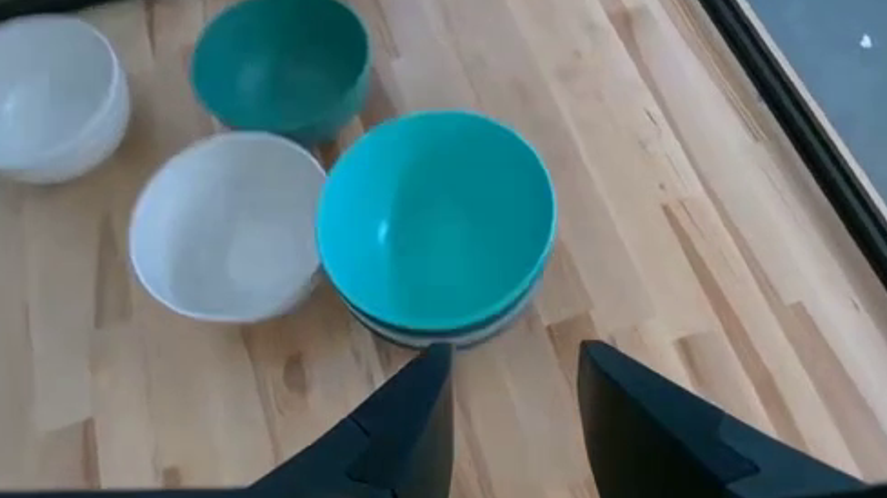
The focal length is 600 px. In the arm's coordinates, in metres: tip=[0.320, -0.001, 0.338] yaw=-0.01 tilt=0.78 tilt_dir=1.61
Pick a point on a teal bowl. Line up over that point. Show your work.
Teal bowl: pixel (438, 202)
Going straight down, the gripper lands at: (502, 491)
Error right in the image ≈ -0.041 m
Error up in the image ≈ 0.178 m
Image right, in the arm's axes = (cos(yaw), sin(yaw)) = (cos(-0.01), sin(-0.01)) = (1.000, -0.010)
Image up, in the arm's axes = (-sin(yaw), cos(yaw)) = (0.010, 1.000)
Move = error right × image right + error up × image up = -0.041 × (1.000, -0.010) + 0.178 × (0.010, 1.000) = (-0.039, 0.178) m
New position = tip + move = (0.320, -0.001) + (-0.039, 0.178) = (0.281, 0.177) m
Distance to move = √((-0.039)² + 0.178²) = 0.182 m
Already lined up (within 0.02 m)? 0.182 ≥ 0.02, so no
